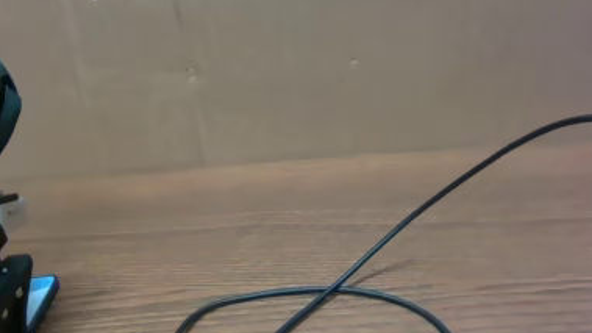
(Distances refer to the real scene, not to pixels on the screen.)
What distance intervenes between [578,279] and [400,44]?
301 millimetres

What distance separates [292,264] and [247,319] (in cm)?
7.6

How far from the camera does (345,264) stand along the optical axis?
0.428 m

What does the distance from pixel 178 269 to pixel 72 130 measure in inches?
12.16

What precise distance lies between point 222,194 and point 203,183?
0.043 meters

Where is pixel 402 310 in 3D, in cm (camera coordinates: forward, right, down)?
(37.1, 7.4, 10.3)

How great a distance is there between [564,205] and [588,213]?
0.020 m

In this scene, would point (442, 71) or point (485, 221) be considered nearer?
point (485, 221)

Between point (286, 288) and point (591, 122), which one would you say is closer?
point (286, 288)

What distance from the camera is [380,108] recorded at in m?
0.608

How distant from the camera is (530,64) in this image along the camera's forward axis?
583 millimetres

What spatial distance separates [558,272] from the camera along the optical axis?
39.9 cm

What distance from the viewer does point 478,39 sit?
1.886ft

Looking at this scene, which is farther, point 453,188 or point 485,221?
point 453,188

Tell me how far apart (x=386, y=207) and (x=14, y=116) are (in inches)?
13.38

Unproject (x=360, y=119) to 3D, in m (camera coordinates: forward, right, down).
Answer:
(0.614, 0.072, -0.054)

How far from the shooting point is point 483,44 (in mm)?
577

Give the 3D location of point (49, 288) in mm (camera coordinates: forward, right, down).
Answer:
(401, -208, 103)

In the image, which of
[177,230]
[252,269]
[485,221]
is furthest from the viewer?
[177,230]

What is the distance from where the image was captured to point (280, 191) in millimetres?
560

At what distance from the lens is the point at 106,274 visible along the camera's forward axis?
1.442ft

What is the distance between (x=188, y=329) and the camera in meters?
0.367

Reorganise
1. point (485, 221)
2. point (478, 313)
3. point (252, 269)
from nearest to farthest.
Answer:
point (478, 313)
point (252, 269)
point (485, 221)
